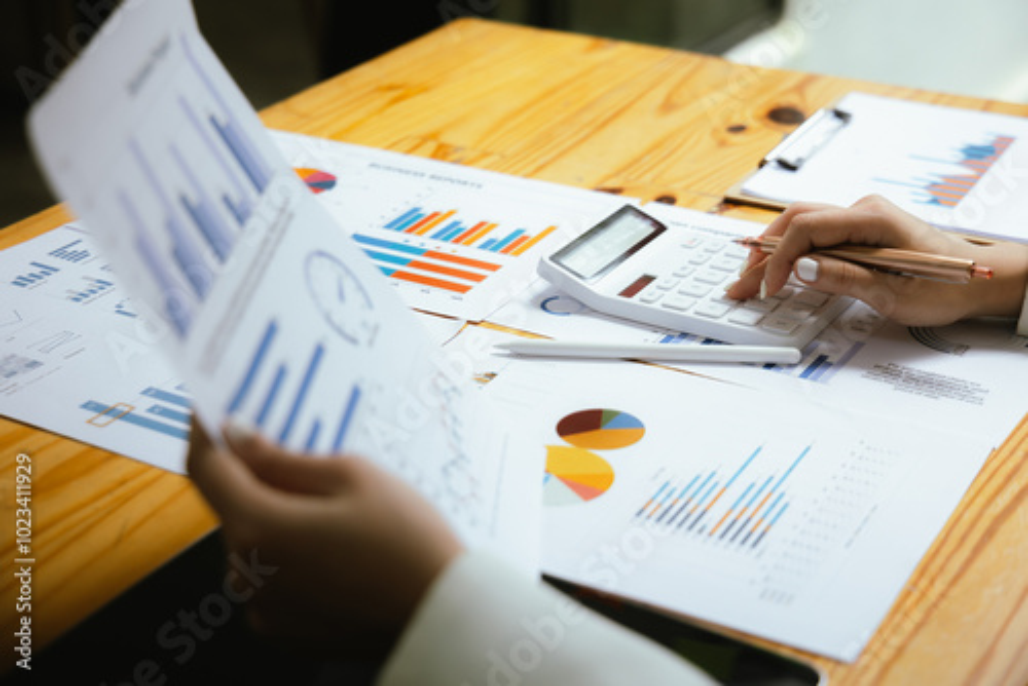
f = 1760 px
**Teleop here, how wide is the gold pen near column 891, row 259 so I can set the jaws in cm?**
1.1 cm

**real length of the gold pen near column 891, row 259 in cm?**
13.7 cm

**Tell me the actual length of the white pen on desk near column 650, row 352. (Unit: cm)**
15.9 cm

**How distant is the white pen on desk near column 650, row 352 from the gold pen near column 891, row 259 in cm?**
13.9 cm

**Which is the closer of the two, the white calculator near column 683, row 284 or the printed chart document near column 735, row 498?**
the printed chart document

